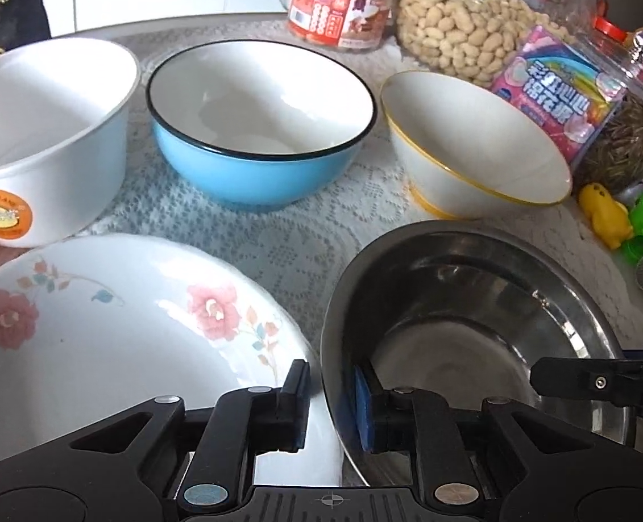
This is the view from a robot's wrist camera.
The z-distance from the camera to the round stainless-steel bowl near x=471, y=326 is 9 in.
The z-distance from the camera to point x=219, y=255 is 10 in.
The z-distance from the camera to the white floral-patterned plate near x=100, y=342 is 7 in.
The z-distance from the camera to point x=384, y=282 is 8 in.
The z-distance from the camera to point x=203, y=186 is 9 in.
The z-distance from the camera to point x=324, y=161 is 8 in.
